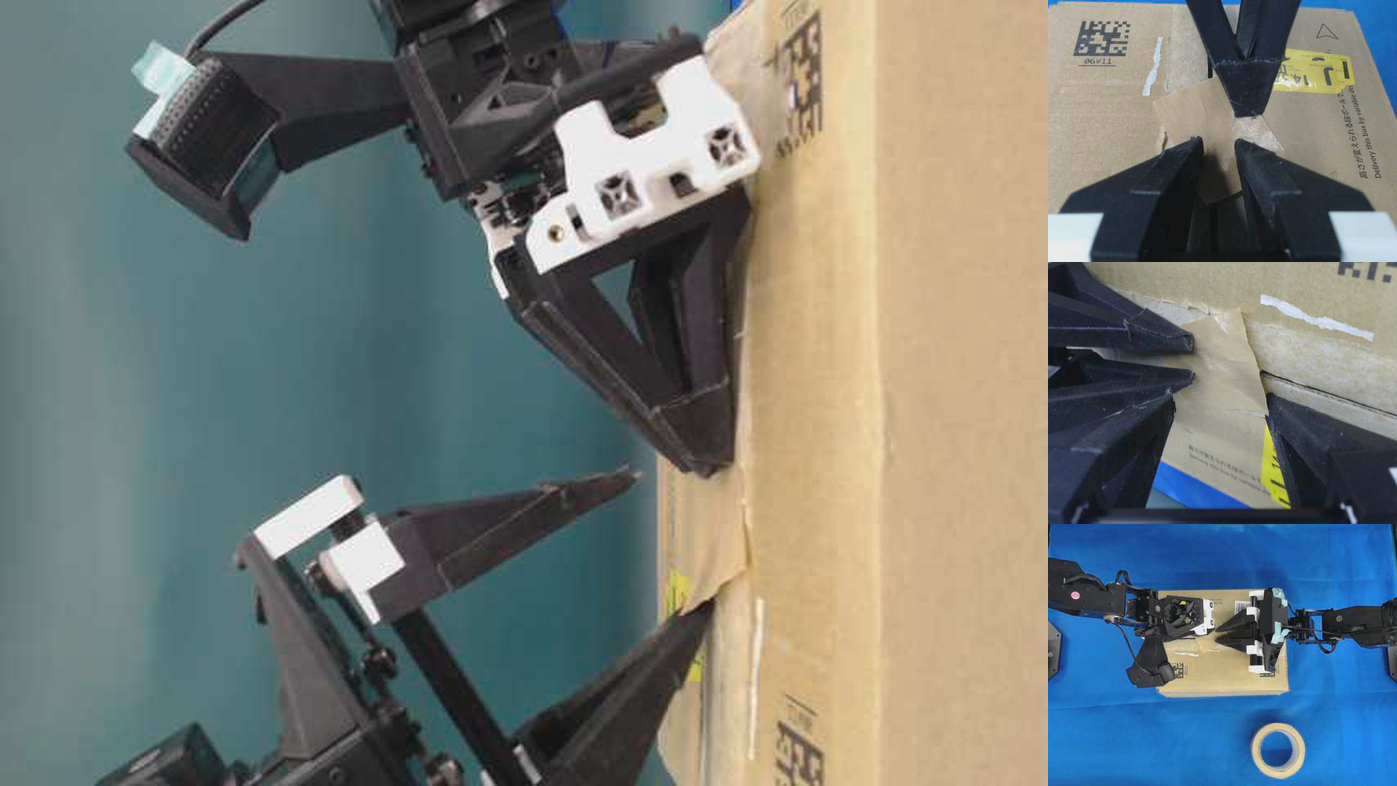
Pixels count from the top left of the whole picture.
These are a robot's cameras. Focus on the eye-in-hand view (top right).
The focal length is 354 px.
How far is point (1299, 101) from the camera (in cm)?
19.4
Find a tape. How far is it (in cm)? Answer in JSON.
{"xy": [1190, 112], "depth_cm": 18.4}
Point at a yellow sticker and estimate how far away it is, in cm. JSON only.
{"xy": [1312, 74], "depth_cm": 20.6}
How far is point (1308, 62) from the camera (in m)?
0.211
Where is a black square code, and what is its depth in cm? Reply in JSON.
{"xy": [1101, 38], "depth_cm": 21.1}
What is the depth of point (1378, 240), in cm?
6.8
